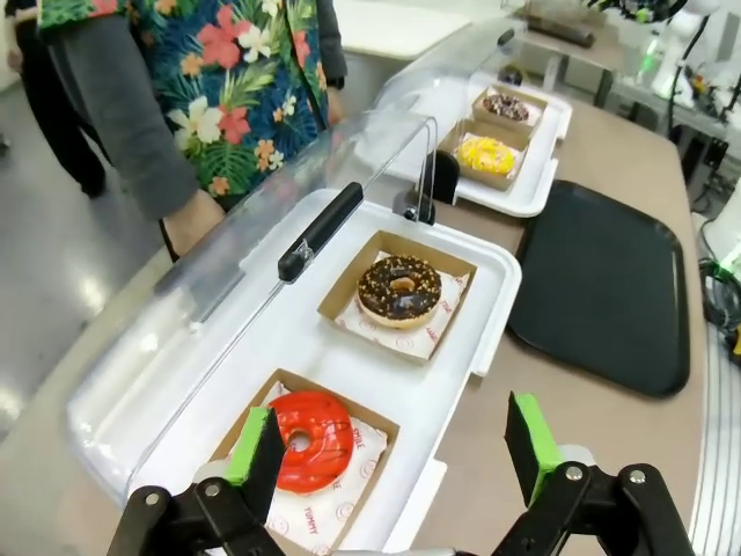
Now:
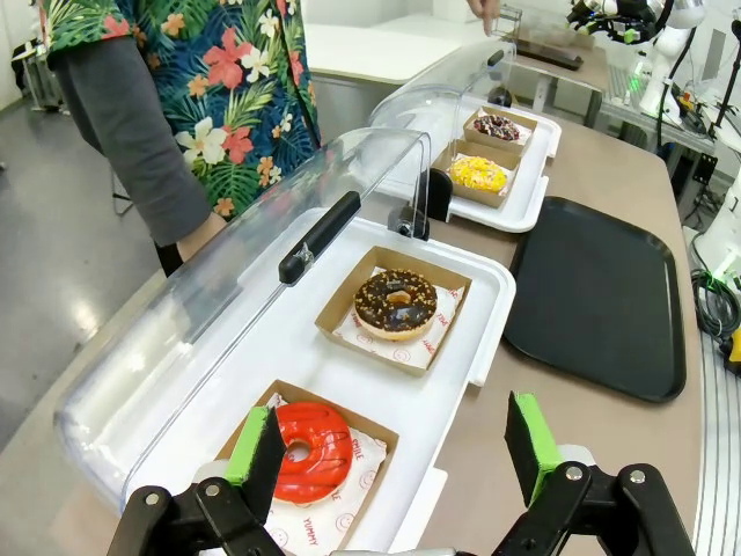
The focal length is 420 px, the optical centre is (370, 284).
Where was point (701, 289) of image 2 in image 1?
[708, 277]
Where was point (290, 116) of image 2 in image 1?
[293, 99]
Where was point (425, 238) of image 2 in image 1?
[431, 222]
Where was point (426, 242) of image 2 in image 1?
[432, 227]
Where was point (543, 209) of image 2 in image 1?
[552, 193]
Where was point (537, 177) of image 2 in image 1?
[546, 160]
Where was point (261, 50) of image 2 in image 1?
[261, 29]
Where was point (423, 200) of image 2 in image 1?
[428, 184]
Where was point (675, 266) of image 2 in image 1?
[683, 256]
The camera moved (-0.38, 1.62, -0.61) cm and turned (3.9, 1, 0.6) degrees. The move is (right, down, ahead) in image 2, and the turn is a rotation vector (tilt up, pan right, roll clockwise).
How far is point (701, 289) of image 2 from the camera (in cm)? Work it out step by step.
Match in image 1: (708, 277)
Lens distortion: too large to triangulate
Depth by eye ~ 71.4 cm
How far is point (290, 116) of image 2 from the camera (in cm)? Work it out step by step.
Match in image 1: (293, 99)
Lens distortion: too large to triangulate
Depth by eye ~ 59.4 cm
